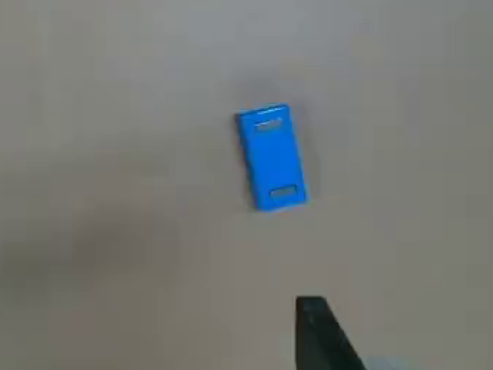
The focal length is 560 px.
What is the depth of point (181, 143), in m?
0.626
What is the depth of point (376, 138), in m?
0.627
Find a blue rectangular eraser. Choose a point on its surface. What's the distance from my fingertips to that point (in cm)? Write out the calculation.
Where the fingertips would meet: pixel (136, 301), depth ≈ 15.6 cm
Blue rectangular eraser: pixel (266, 130), depth ≈ 59.5 cm
Forward = object depth - fingertip depth = 59.5 - 15.6 = 43.9 cm
Right of the fingertips ≈ 11.5 cm
Down from the fingertips ≈ -2.7 cm
Distance = sqrt(forward^2 + right^2 + down^2) = sqrt(43.9^2 + 11.5^2 + (-2.7)^2) = 45.5 cm
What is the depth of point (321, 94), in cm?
62.4
